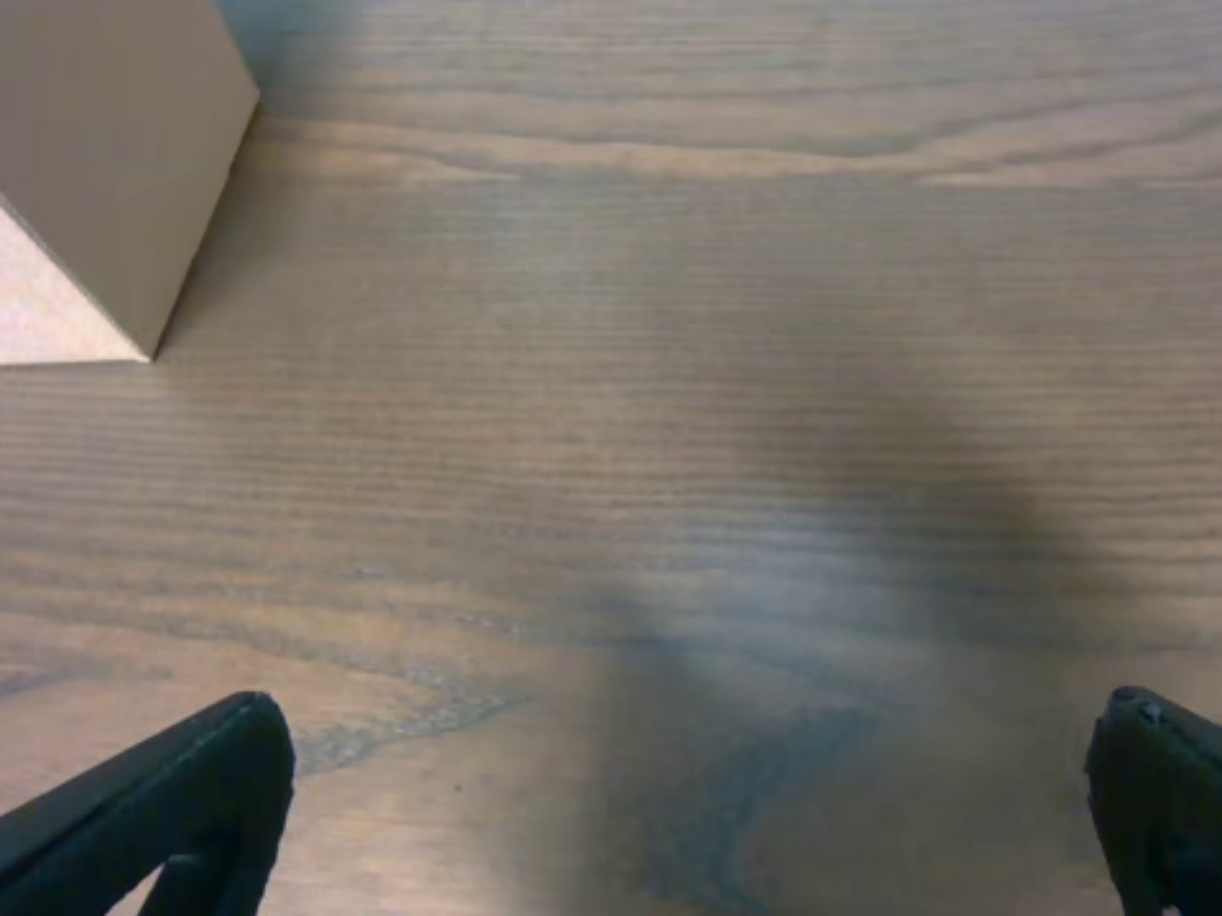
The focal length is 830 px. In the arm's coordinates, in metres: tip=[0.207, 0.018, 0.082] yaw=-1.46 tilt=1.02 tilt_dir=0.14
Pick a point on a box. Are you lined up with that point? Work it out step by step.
Box: pixel (62, 103)
Going straight down, the gripper lands at: (697, 869)
Error right in the image: about -0.163 m
Error up in the image: about 0.169 m
Image right, in the arm's axes = (cos(yaw), sin(yaw)) = (cos(-1.46), sin(-1.46)) = (0.111, -0.994)
Image up, in the arm's axes = (-sin(yaw), cos(yaw)) = (0.994, 0.111)
Move = error right * image right + error up * image up = -0.163 * (0.111, -0.994) + 0.169 * (0.994, 0.111) = (0.150, 0.181) m
Target = tip + move = (0.207, 0.018) + (0.150, 0.181) = (0.357, 0.199) m
Distance to move = sqrt(0.150^2 + 0.181^2) = 0.235 m
Lined up (within 0.02 m)? 0.235 >= 0.02, so no
